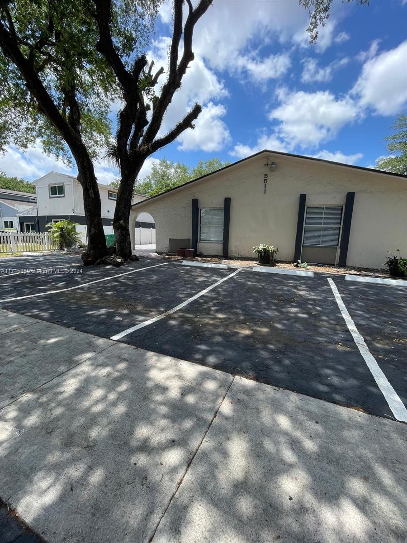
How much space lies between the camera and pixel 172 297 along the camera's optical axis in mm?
4879

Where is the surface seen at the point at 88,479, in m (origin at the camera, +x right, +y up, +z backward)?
(-0.65, -1.18, -1.32)

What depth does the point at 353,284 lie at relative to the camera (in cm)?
620

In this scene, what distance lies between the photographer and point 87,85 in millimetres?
9930

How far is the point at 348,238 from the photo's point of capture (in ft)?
29.0

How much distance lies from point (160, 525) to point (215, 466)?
1.32 feet

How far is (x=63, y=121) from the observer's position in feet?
25.6

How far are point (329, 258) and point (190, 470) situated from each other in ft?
31.3

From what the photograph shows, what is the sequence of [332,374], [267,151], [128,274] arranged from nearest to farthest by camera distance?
[332,374]
[128,274]
[267,151]

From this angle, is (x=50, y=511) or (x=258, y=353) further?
(x=258, y=353)

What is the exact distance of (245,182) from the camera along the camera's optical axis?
10.4m

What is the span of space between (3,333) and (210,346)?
2.84 metres

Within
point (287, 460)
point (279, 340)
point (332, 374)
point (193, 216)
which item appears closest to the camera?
point (287, 460)

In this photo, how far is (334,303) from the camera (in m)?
4.59

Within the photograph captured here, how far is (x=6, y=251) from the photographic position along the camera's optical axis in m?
13.2

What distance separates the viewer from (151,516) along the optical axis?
1143 mm

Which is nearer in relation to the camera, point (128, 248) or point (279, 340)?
point (279, 340)

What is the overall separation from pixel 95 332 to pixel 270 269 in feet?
20.3

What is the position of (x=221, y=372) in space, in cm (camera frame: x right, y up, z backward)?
(18, -101, -233)

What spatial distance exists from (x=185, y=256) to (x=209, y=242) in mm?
1354

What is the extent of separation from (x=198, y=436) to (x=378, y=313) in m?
3.98

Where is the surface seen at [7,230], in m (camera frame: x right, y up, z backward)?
(-17.87, 3.77, -21.25)

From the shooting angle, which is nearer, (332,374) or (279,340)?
(332,374)
